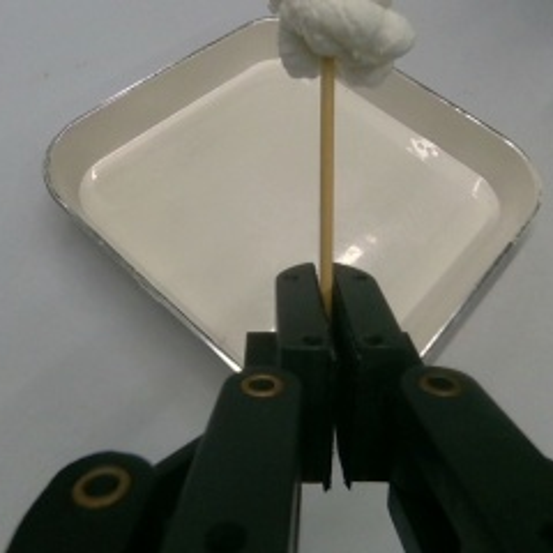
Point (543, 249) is zero inches above the table.
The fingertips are two inches off the table.
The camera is six inches above the table.
